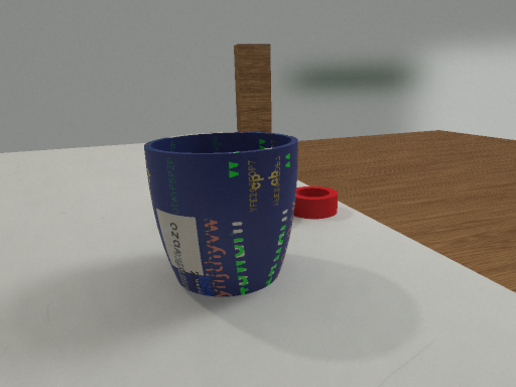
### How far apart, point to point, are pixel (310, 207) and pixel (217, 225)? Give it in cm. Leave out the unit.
16.5

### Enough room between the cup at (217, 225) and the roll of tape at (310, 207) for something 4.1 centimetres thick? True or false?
True

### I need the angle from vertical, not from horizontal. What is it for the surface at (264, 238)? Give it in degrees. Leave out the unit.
9

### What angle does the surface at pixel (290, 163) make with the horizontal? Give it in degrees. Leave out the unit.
89

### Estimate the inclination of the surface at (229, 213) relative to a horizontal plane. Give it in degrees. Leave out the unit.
86

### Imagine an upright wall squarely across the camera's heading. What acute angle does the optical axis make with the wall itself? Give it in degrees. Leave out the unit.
74

